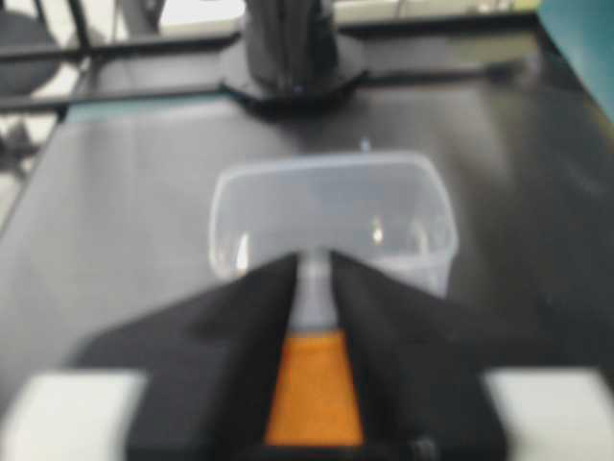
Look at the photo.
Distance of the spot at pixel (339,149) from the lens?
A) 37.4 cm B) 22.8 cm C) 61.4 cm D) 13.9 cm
C
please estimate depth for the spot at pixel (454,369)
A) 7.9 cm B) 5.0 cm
A
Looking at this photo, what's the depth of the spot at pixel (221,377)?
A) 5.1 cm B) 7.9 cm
B
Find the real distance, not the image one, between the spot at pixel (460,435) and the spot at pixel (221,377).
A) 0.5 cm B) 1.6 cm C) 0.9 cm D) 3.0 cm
D
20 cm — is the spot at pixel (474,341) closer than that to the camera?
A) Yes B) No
A
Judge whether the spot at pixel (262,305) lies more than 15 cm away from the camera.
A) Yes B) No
B
